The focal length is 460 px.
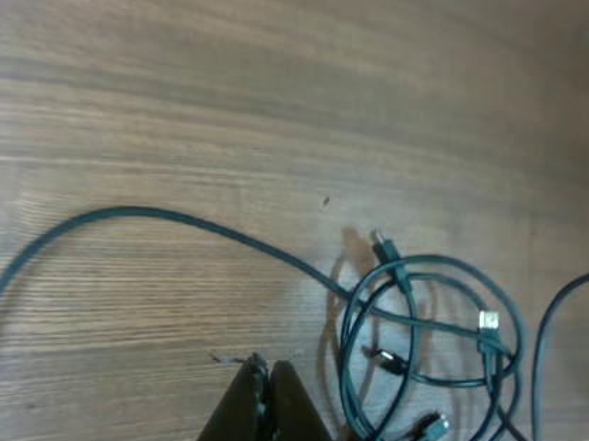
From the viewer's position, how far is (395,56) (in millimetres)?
395

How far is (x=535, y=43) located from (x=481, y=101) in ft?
0.394

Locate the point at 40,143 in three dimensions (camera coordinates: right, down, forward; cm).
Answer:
(-14.4, -4.4, 25.4)

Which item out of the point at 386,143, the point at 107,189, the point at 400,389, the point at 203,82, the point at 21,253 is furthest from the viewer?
the point at 386,143

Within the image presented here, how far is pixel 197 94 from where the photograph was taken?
0.997ft

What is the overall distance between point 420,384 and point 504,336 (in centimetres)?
10.8

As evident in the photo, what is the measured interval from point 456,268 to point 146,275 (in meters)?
0.264

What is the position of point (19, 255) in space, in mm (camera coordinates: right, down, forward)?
(-151, 19, 243)

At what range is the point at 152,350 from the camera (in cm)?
27.4

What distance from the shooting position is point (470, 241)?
1.371ft

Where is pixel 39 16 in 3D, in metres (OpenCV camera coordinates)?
(-0.149, -0.120, 0.260)

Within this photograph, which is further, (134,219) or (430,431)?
(430,431)

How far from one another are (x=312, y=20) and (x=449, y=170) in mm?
175

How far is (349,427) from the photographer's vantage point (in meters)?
0.337

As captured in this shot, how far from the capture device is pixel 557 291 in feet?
1.551

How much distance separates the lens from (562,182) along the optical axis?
495mm

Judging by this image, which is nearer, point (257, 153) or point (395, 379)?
point (257, 153)

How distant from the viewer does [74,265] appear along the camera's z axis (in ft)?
0.842

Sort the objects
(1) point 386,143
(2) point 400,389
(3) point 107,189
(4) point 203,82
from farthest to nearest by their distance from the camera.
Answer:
(1) point 386,143 > (2) point 400,389 > (4) point 203,82 > (3) point 107,189

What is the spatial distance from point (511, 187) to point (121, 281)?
36.9 centimetres

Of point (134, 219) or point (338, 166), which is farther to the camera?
point (338, 166)

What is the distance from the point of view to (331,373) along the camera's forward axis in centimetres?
33.4

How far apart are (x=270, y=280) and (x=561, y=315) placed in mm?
329
